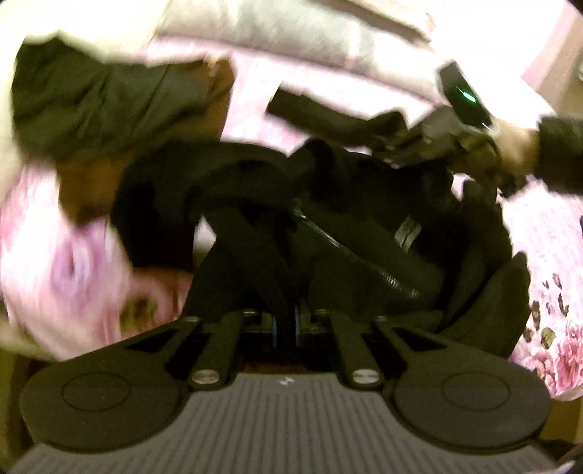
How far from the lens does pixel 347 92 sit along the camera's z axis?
61.5 centimetres

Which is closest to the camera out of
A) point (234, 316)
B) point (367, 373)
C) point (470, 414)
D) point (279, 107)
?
point (470, 414)

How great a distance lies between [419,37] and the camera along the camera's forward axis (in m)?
0.60

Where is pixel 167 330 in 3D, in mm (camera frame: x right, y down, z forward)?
(-43, 34, 84)

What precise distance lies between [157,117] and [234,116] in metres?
0.18

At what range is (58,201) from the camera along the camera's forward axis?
1.155 ft

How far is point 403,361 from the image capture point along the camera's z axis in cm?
6.4

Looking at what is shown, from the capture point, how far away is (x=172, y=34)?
607 millimetres

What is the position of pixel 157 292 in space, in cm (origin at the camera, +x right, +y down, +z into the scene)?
(-14.5, 6.3, 27.0)

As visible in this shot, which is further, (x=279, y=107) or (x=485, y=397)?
(x=279, y=107)

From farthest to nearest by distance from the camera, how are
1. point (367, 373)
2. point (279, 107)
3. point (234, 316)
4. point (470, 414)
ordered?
point (279, 107)
point (234, 316)
point (367, 373)
point (470, 414)

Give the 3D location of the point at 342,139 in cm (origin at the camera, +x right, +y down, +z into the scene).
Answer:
(10.6, -18.7, 50.2)

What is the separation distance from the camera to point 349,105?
1.913 ft

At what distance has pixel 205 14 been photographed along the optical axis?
0.56 metres

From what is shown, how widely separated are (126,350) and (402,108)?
752 mm

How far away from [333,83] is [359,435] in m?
0.74

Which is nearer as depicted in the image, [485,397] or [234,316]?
[485,397]

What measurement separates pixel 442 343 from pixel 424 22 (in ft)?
3.08

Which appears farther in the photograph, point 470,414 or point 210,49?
point 210,49

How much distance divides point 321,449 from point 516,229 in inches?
26.15

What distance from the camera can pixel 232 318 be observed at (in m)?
0.10

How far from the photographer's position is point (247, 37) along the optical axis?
61.1cm

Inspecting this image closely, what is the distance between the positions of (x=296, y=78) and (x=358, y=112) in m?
0.19
